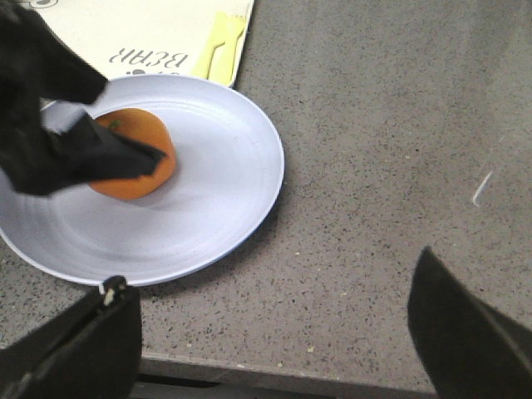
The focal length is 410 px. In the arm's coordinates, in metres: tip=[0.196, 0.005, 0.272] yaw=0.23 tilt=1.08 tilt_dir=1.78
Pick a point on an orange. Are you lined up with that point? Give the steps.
Orange: pixel (139, 125)
Where the gripper would land if lowered vertically: below the picture
Offset right in the picture ≈ -0.095 m
Offset up in the picture ≈ 0.189 m
Picture right, in the arm's axes = (cos(yaw), sin(yaw)) = (cos(0.23), sin(0.23)) = (0.974, 0.228)
Picture up, in the arm's axes = (-sin(yaw), cos(yaw)) = (-0.228, 0.974)
Move = offset right · picture right + offset up · picture up = -0.095 · (0.974, 0.228) + 0.189 · (-0.228, 0.974) = (-0.136, 0.162) m
Target = tip + move = (0.196, 0.005) + (-0.136, 0.162) = (0.060, 0.167) m
Length of the move = √((-0.136)² + 0.162²) = 0.212 m
Lined up (within 0.02 m)? 0.212 ≥ 0.02, so no
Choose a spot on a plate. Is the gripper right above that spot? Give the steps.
Plate: pixel (84, 236)
Where the gripper would land if lowered vertically: below the picture
Offset right in the picture ≈ -0.139 m
Offset up in the picture ≈ 0.130 m
Picture right, in the arm's axes = (cos(yaw), sin(yaw)) = (cos(0.23), sin(0.23)) = (0.974, 0.228)
Picture up, in the arm's axes = (-sin(yaw), cos(yaw)) = (-0.228, 0.974)
Move = offset right · picture right + offset up · picture up = -0.139 · (0.974, 0.228) + 0.130 · (-0.228, 0.974) = (-0.165, 0.095) m
Target = tip + move = (0.196, 0.005) + (-0.165, 0.095) = (0.031, 0.100) m
Length of the move = √((-0.165)² + 0.095²) = 0.190 m
Lined up (within 0.02 m)? 0.190 ≥ 0.02, so no
